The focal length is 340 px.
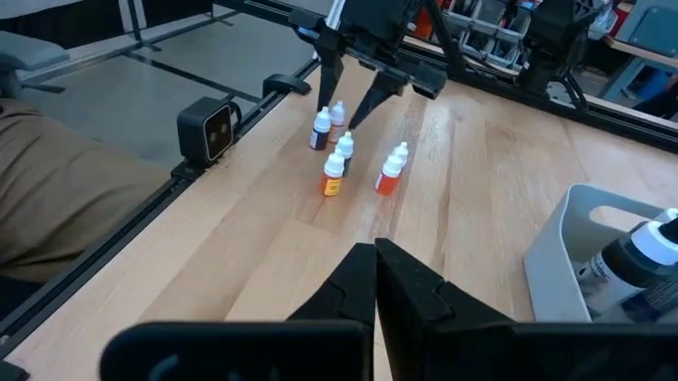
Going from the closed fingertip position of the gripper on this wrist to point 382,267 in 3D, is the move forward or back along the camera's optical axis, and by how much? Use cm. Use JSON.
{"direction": "back", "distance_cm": 2.2}

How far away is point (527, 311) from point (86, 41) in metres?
2.551

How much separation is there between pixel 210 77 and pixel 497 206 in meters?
2.124

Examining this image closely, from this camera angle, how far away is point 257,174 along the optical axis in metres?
0.332

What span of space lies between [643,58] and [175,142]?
7.788 feet

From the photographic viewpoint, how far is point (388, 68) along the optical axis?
35.4cm

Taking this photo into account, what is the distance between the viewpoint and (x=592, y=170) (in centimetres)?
48.3

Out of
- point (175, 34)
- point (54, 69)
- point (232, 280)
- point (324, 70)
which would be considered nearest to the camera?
point (232, 280)

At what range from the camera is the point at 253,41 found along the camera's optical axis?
2.653m

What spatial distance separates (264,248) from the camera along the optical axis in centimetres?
27.0

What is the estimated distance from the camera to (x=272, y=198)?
31.3 centimetres

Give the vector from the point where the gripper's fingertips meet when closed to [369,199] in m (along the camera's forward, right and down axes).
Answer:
(0.230, 0.016, -0.013)

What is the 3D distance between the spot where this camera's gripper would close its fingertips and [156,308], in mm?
177

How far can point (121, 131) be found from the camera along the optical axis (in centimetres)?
158.3

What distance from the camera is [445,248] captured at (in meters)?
0.311

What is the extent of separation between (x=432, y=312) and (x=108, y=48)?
2.633m

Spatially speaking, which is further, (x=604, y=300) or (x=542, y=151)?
(x=542, y=151)

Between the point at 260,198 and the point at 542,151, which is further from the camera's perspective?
the point at 542,151

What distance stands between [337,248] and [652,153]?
600mm

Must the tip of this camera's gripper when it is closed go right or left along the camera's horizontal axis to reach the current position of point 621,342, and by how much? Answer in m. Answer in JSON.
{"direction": "right", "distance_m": 0.019}

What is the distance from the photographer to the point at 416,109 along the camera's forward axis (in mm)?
509

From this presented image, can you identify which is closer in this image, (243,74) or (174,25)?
(243,74)

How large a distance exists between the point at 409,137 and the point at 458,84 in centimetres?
24.7

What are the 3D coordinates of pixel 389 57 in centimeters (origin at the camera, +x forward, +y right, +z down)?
(35.6, 4.9, -14.0)

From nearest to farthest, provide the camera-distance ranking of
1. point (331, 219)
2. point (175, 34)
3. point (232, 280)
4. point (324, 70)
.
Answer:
point (232, 280) → point (331, 219) → point (324, 70) → point (175, 34)

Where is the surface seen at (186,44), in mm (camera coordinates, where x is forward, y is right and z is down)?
(2391, -1076, -1034)

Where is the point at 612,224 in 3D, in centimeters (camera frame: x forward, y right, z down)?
(39.3, 31.0, 3.6)
